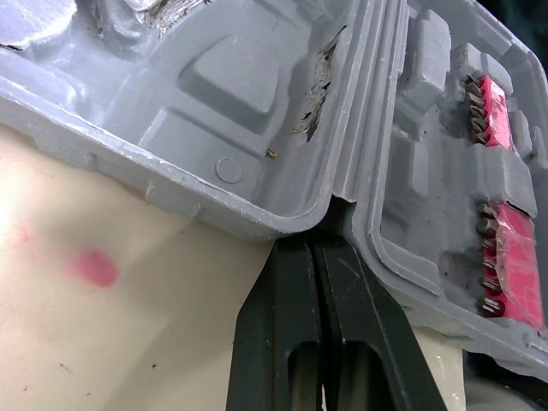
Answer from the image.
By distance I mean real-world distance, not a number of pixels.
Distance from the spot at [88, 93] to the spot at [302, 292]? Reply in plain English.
Best guess: 67 mm.
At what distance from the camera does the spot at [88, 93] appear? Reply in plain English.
It's roughly 79 mm from the lens.
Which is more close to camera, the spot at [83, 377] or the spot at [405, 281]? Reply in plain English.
Looks like the spot at [83, 377].
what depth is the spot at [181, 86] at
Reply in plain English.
The camera is 95 mm from the spot at [181, 86].
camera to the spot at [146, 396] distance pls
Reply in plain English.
Approximately 70 mm.
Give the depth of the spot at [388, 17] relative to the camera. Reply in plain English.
About 135 mm from the camera.
